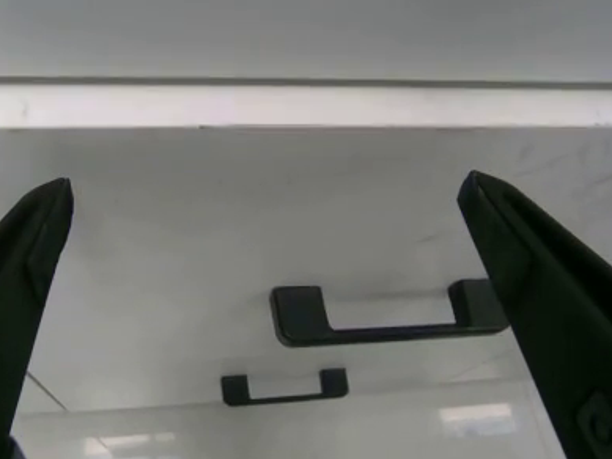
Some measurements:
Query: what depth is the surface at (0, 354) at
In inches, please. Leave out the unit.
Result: 3.1
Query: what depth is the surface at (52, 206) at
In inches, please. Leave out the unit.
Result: 4.3
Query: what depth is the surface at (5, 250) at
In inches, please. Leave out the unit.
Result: 3.5
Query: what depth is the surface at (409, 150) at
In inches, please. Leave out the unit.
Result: 5.8
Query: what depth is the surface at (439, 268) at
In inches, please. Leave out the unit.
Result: 8.5
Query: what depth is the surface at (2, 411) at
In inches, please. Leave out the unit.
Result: 3.1
